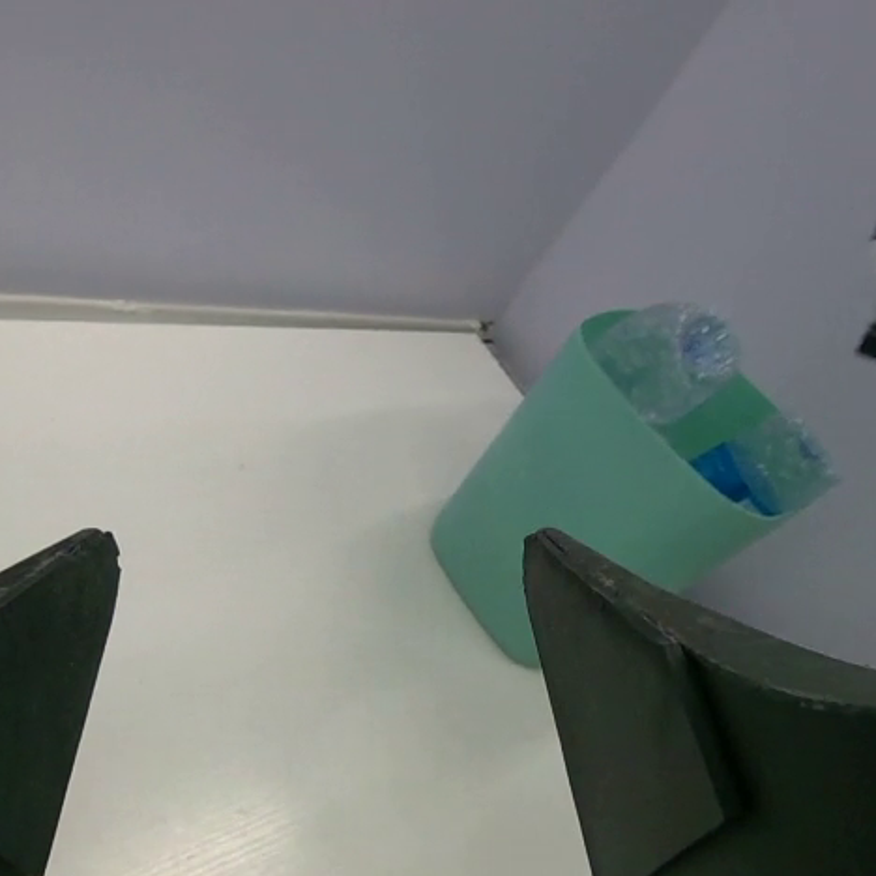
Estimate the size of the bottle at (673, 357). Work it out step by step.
Actual span ~ 7.4 cm
Edges: (637, 312), (706, 399)
Apparent span = sqrt((706 - 637)**2 + (399 - 312)**2) = 111 px
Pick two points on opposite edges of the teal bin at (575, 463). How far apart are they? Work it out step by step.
Actual span ~ 31.8 cm
Edges: (450, 576), (748, 379)
Apparent span = sqrt((748 - 450)**2 + (576 - 379)**2) = 357 px
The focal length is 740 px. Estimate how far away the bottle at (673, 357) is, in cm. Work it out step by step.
Distance from the camera = focal length * actual span / apparent span = 740 * 7.4 / 111 = 49.3 cm
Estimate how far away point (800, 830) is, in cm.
6.3
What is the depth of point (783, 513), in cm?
50.1
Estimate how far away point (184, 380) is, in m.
0.71
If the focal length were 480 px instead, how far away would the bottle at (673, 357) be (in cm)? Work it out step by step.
Distance from the camera = focal length * actual span / apparent span = 480 * 7.4 / 111 = 32.0 cm
